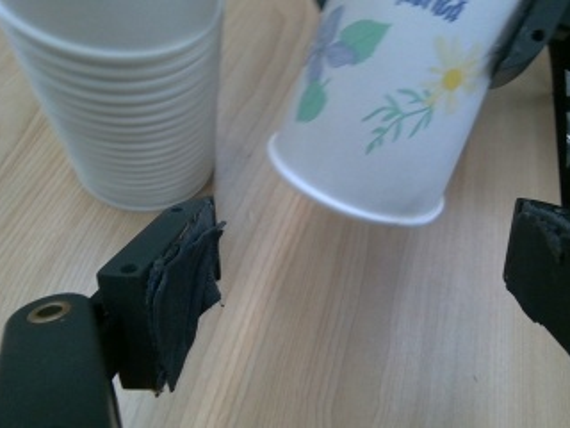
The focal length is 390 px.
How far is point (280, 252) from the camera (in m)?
0.210
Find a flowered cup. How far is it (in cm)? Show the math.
Pixel: (367, 143)
Edges: (306, 59), (473, 122)
Apparent size = sqrt((473 - 306)^2 + (122 - 59)^2) = 178 px
Real size: about 5.3 cm
Depth = focal length * real size / apparent size = 390 * 5.3 / 178 = 11.6 cm
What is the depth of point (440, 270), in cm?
23.2
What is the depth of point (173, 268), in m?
0.069
